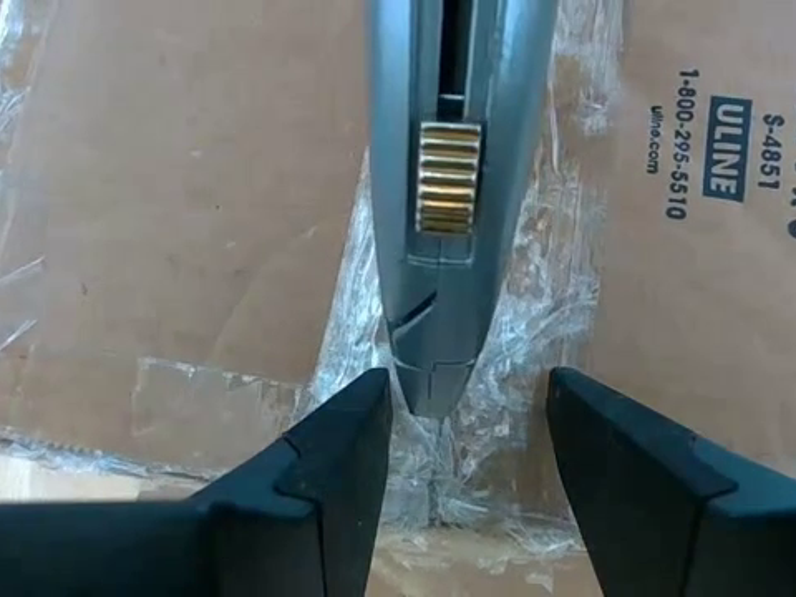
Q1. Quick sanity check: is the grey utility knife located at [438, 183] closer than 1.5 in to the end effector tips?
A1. No

